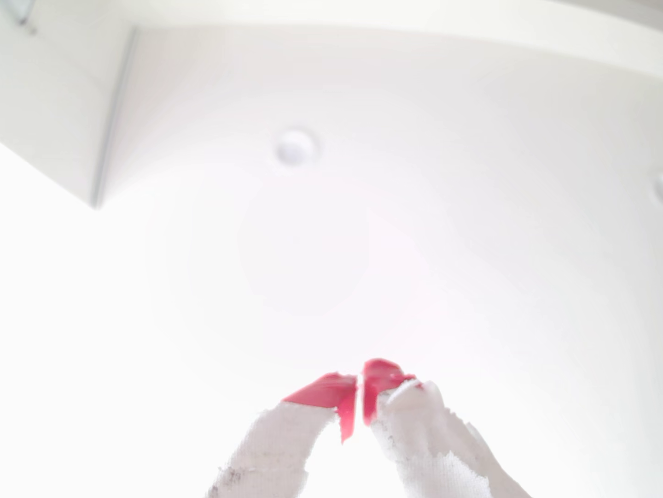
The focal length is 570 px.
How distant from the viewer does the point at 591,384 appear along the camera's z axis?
336 millimetres

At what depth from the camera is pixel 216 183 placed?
36.1cm

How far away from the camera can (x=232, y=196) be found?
360 mm

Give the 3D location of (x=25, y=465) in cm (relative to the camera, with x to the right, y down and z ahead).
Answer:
(-23.1, 16.3, 34.3)

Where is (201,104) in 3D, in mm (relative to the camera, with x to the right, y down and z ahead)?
(-88, -99, 369)

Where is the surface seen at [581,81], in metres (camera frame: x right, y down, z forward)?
(0.186, -0.125, 0.365)

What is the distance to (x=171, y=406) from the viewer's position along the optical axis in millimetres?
346

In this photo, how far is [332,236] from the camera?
35.4 cm

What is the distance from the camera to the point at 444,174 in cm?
35.8

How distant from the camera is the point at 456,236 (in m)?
0.352

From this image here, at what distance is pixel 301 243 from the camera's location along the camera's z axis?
355 millimetres

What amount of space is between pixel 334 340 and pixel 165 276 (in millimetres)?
115

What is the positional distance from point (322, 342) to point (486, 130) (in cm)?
17.6

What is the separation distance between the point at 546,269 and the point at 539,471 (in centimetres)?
13.6

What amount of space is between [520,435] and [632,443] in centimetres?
9.6

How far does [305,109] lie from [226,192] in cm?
7.6

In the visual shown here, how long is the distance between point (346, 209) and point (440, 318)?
9.0cm

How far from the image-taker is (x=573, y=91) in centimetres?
36.4
